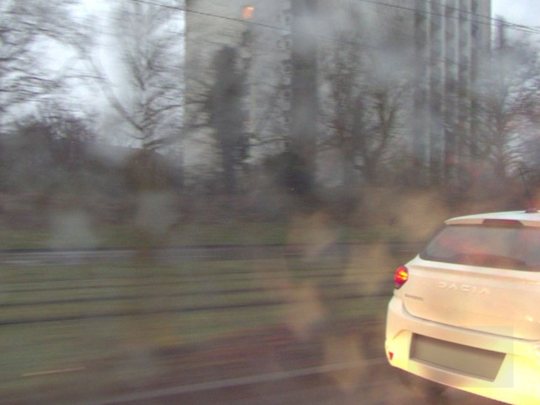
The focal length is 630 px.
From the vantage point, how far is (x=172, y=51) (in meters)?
5.67

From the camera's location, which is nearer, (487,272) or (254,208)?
(487,272)

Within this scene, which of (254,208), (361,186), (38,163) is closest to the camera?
(38,163)

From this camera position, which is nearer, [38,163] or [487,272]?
[487,272]

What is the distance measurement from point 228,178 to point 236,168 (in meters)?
0.77

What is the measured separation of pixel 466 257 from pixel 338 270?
1034 centimetres

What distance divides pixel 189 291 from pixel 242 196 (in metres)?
22.9

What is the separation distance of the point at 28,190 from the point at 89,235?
13.3 ft

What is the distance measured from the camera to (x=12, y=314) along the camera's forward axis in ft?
24.8

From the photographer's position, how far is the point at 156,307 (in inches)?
220

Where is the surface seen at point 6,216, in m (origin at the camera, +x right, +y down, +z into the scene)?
(-10.49, 0.52, 24.17)

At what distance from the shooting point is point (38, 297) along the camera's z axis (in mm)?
8920

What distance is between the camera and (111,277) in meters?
12.1

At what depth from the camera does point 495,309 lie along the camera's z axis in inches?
142

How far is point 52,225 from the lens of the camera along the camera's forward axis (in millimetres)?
24754

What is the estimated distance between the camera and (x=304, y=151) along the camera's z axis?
3599 cm

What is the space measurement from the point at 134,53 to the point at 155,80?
11.5 inches

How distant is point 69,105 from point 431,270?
2831 centimetres

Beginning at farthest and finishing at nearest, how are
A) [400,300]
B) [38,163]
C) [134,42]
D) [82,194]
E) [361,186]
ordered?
[361,186], [38,163], [82,194], [134,42], [400,300]

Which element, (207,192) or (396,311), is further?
(207,192)

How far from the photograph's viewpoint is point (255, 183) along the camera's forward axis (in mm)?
35696

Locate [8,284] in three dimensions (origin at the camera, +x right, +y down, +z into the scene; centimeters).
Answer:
(-445, 135, 1034)

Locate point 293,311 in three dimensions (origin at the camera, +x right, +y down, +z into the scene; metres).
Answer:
(0.28, 1.34, 8.12)
